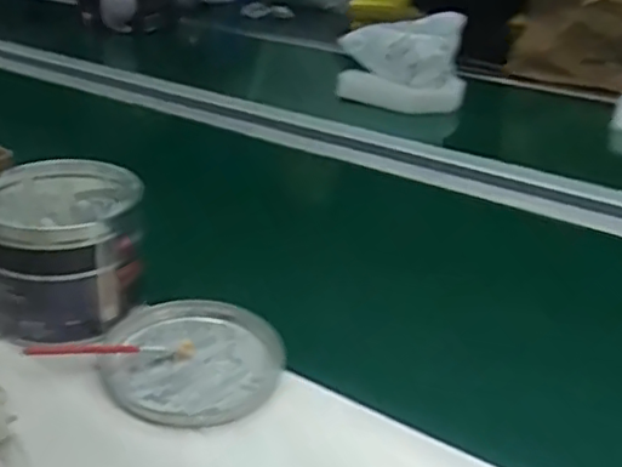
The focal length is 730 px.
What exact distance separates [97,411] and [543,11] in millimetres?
1028

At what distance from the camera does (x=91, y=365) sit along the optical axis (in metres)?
0.520

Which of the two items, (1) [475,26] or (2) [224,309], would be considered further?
(1) [475,26]

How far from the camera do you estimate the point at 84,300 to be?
0.530 m

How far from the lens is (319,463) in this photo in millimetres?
470

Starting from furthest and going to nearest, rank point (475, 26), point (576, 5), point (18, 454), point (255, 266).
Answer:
point (475, 26) > point (576, 5) > point (255, 266) > point (18, 454)

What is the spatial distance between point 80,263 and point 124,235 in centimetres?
3.9

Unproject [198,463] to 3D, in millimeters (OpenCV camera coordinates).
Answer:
(-71, 143, 459)

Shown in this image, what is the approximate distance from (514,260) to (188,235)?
478mm

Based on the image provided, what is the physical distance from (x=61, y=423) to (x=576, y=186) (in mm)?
666

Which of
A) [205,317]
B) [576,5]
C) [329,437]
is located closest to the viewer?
[329,437]

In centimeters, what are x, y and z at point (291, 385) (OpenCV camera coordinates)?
(-1.5, 10.7, 52.8)

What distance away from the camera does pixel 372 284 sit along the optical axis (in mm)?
965

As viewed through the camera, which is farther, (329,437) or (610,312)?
(610,312)

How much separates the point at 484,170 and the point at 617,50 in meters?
0.429

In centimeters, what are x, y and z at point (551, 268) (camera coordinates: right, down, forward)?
(25.9, 3.7, 84.8)

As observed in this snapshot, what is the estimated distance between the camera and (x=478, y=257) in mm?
894

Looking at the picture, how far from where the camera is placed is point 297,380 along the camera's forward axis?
0.531 m

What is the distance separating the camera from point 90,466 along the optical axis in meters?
0.449

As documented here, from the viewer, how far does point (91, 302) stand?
53.3cm

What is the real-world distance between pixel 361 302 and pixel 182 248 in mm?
303

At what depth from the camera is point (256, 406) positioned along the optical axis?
50.4 cm

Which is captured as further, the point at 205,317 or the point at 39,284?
the point at 205,317
